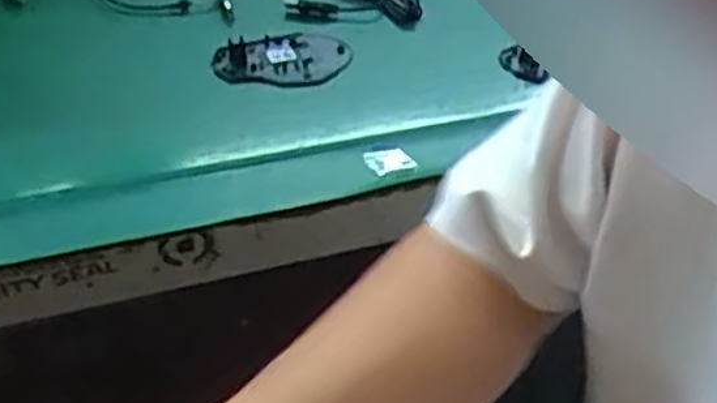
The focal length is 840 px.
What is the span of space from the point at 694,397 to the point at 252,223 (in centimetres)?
30.3

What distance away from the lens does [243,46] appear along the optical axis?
68.6cm

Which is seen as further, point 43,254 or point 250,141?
point 250,141

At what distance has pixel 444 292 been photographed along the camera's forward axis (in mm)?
349

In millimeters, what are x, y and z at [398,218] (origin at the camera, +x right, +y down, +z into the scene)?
(28, 12, 582)

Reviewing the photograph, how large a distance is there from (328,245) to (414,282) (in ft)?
0.772

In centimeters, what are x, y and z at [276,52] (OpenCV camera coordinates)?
(-6.6, -12.1, 69.9)

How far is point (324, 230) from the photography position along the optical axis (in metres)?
0.569

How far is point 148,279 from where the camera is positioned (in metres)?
0.546

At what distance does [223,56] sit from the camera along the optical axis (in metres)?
0.695

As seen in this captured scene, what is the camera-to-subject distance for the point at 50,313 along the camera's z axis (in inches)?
21.12

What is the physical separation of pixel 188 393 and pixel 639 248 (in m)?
0.393

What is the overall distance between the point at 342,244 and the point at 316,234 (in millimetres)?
25

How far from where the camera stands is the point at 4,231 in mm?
518

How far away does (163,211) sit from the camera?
0.566 m

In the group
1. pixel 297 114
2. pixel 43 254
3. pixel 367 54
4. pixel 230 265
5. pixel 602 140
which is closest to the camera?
pixel 602 140

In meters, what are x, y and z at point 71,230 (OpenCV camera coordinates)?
(-0.178, 0.018, 0.532)

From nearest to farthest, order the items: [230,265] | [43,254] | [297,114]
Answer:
[43,254] → [230,265] → [297,114]

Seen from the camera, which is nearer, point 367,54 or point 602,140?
point 602,140

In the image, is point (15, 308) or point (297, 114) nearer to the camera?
point (15, 308)

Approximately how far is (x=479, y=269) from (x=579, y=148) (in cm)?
7.3

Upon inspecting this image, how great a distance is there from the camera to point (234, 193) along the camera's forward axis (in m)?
0.588

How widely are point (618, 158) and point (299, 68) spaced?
407 millimetres
